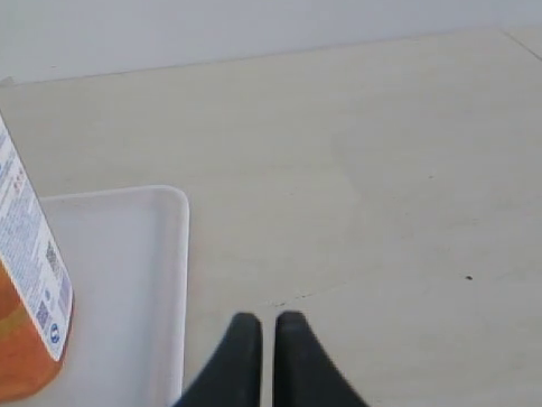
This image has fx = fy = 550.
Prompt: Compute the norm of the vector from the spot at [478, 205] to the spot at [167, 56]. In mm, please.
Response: 401mm

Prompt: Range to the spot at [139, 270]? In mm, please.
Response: 380mm

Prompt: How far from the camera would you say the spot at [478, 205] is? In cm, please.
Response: 41.1cm

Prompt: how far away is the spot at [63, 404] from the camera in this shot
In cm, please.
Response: 30.0cm

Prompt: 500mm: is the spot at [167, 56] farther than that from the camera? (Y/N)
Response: Y

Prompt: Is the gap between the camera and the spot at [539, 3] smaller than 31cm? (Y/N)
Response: N

